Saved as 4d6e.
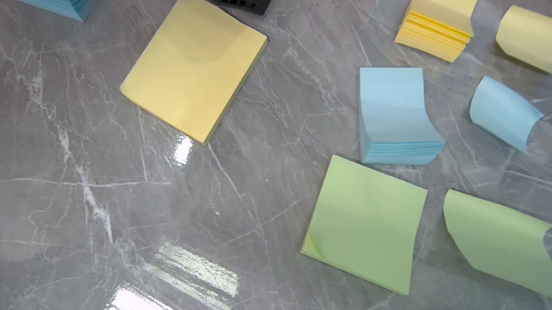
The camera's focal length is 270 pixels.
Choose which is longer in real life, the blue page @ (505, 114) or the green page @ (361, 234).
green page
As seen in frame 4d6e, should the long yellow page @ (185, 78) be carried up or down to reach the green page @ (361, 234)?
down
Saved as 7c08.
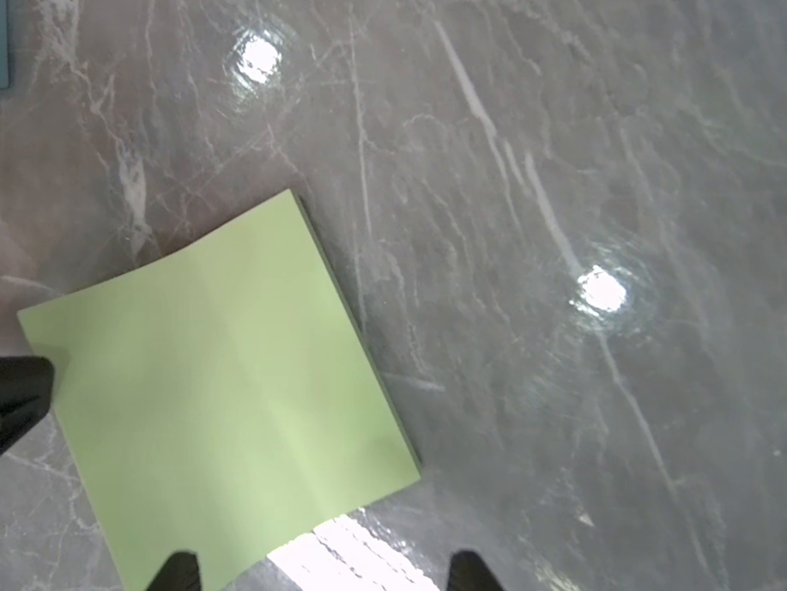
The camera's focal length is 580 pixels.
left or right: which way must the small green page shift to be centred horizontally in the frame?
right
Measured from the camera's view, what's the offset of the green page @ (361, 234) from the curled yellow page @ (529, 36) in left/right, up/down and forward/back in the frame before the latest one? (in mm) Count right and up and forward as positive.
(-155, -153, -34)
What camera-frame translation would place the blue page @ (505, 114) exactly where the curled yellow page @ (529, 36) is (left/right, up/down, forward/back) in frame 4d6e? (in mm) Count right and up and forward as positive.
(31, 65, 11)
